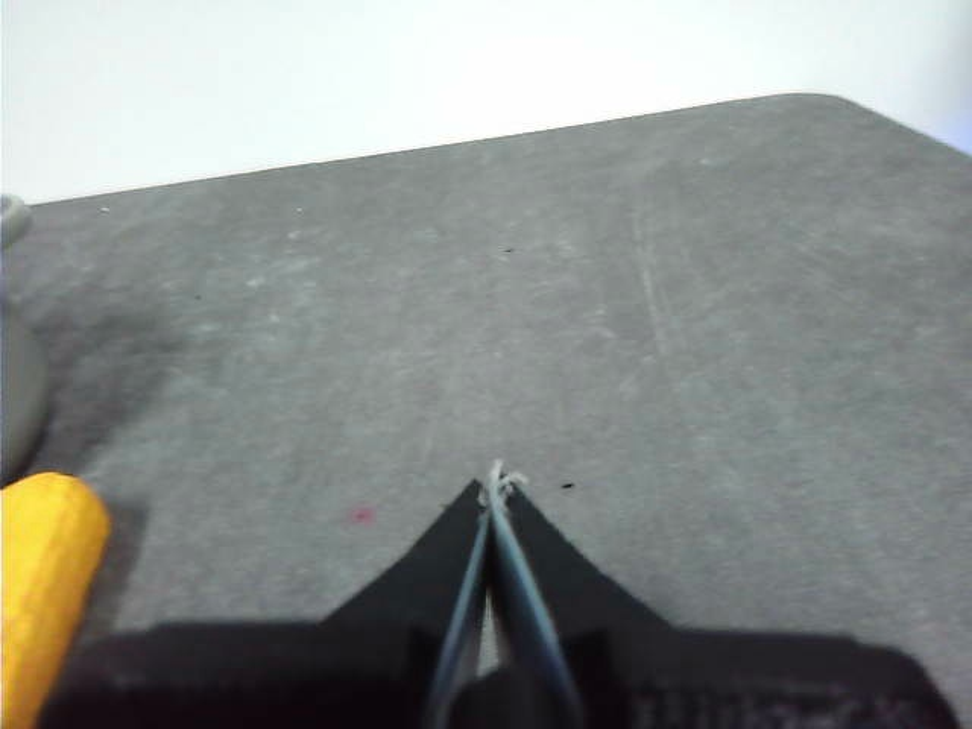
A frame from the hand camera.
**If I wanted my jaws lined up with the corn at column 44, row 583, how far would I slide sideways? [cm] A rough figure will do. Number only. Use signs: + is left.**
+16

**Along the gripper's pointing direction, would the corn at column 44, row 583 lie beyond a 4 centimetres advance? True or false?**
true

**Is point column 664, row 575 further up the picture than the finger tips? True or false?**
false

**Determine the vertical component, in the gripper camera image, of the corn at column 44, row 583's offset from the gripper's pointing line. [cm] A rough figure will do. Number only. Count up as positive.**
-9

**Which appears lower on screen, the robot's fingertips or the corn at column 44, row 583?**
the corn at column 44, row 583

